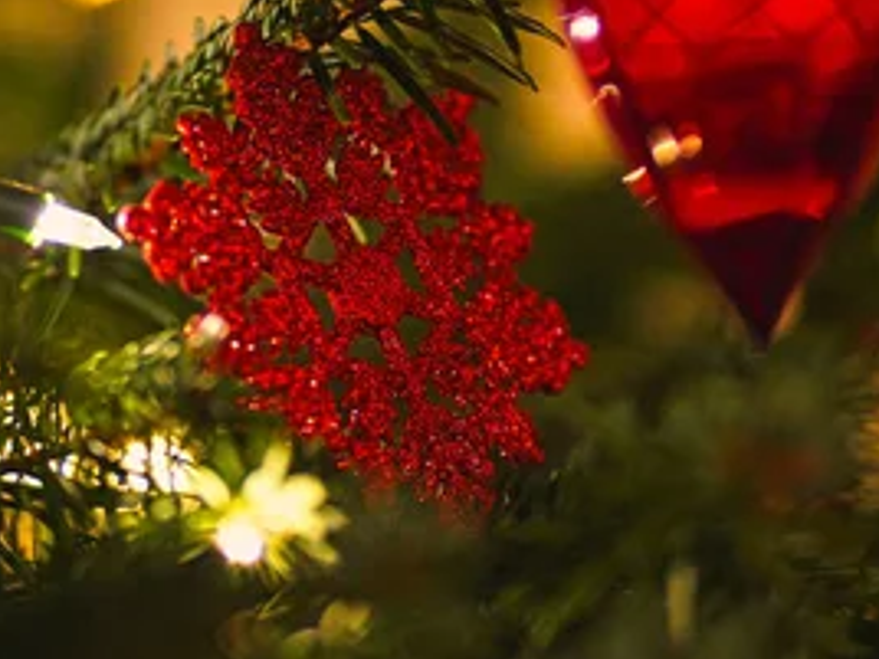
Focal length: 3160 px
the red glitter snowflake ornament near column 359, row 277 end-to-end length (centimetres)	7.8
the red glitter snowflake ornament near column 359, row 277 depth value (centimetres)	50.8
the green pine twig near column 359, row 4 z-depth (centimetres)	49.9
